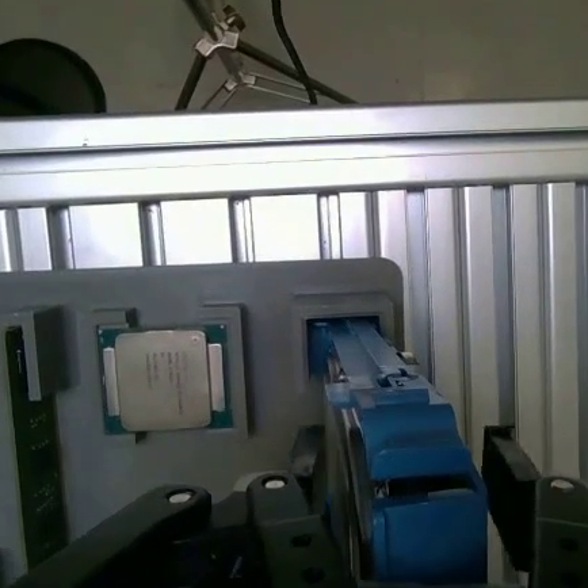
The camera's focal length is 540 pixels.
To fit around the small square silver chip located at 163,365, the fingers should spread 4.0 centimeters.
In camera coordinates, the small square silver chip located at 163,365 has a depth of 22.8 centimeters.
